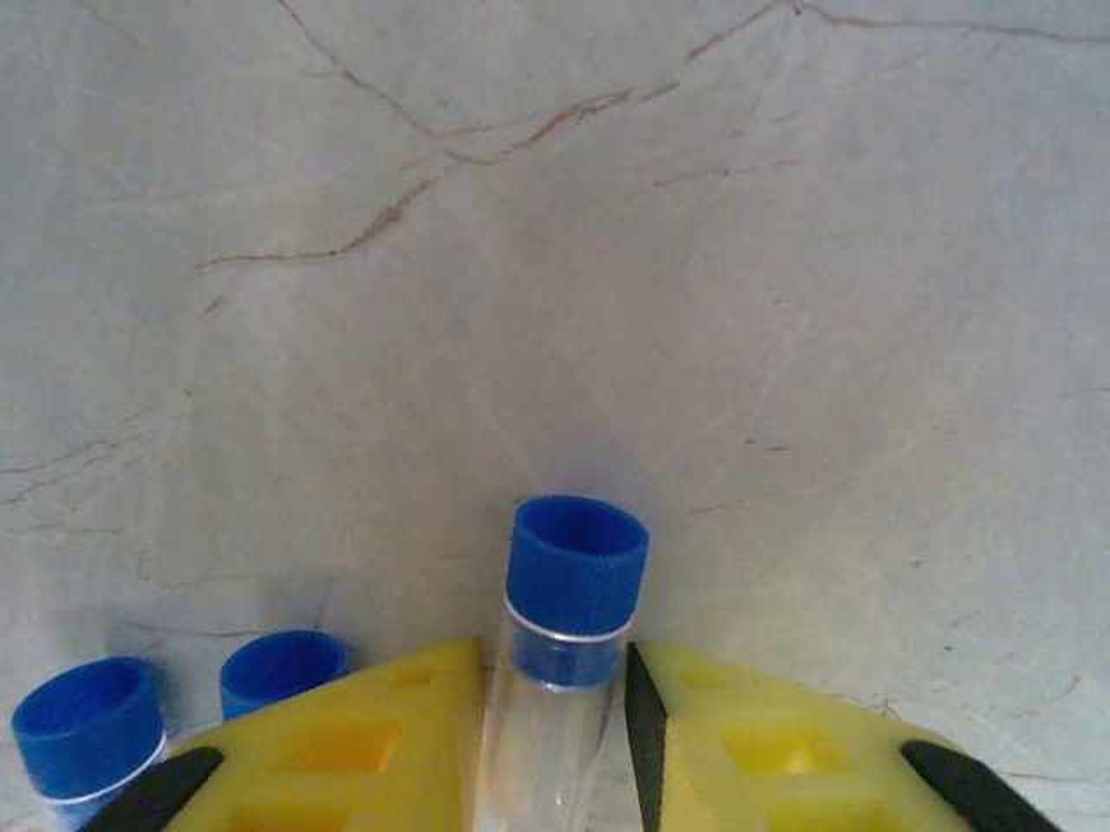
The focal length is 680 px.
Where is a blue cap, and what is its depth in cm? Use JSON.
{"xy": [290, 663], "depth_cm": 8.9}
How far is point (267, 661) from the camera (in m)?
0.088
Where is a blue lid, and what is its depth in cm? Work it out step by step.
Position in the image: (87, 728)
Endpoints: (71, 670), (110, 785)
Apparent size = √((110 − 71)² + (785 − 670)²) = 121 px
True size ≈ 1.6 cm
Distance = focal length × true size / apparent size = 680 × 1.6 / 121 = 9.0 cm
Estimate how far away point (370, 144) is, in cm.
7.3
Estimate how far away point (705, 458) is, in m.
0.081
